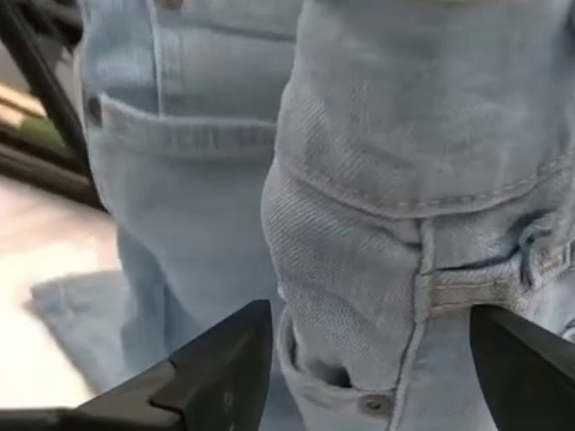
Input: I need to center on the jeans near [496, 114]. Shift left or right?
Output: right
